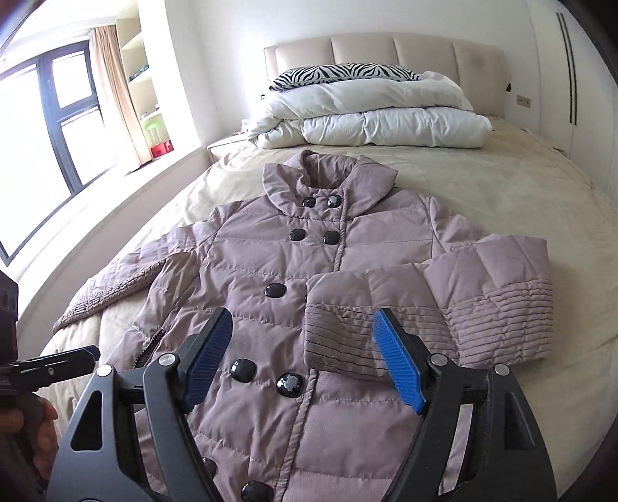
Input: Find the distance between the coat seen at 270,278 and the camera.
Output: Approximately 29.9 cm.
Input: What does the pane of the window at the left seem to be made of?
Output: Glass
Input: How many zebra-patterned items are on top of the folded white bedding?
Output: One
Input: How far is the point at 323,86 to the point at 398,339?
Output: Approximately 91.6 cm.
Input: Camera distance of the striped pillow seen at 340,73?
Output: Approximately 70.4 cm.
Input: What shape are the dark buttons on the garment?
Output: Round
